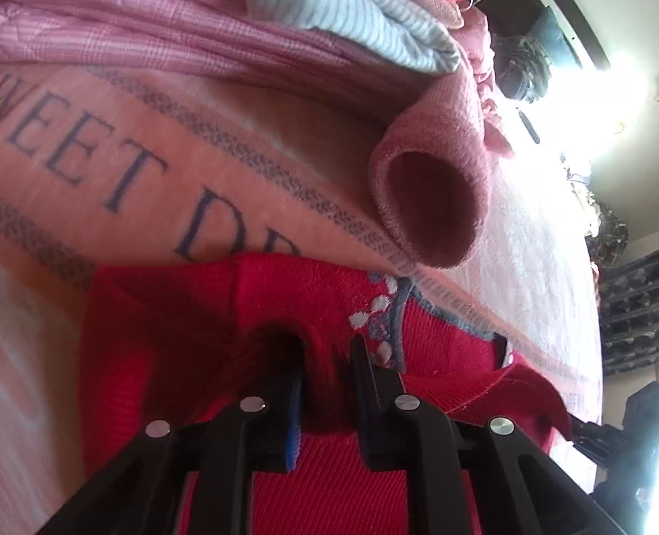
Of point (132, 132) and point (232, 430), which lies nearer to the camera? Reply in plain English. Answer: The closer one is point (232, 430).
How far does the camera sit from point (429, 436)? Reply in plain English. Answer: The camera is 2.5 inches from point (429, 436).
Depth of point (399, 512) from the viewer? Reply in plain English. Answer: 5.7 inches from the camera.
